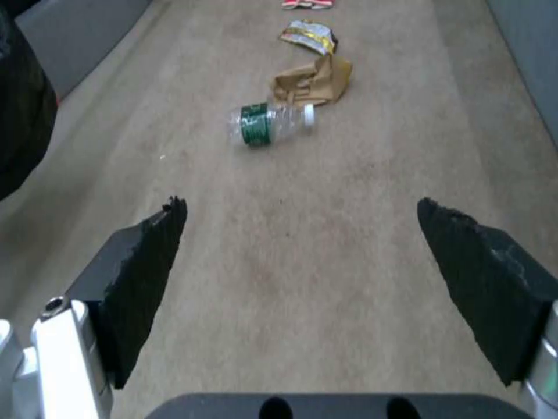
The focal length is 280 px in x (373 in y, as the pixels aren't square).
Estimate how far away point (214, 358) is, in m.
0.386
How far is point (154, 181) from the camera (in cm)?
60.6
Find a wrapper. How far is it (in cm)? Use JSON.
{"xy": [307, 36], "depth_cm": 75.6}
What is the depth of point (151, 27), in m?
1.096
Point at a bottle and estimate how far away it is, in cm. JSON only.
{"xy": [267, 121], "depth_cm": 55.1}
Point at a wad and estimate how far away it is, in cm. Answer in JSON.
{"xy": [314, 82], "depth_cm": 60.3}
